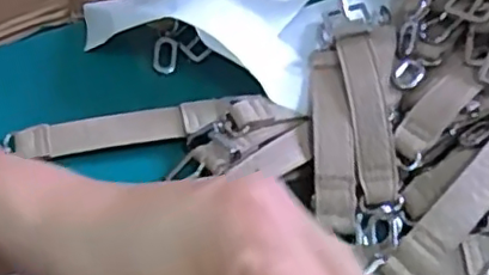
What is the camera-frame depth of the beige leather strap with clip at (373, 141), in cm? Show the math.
Edges: (364, 30), (376, 256)
Real size across the view ≈ 15.1 cm
Apparent size = √((376 − 364)² + (256 − 30)²) = 226 px
Focal length ≈ 700 px
Distance from the camera = focal length × real size ÷ apparent size = 700 × 15.1 ÷ 226 = 46.8 cm
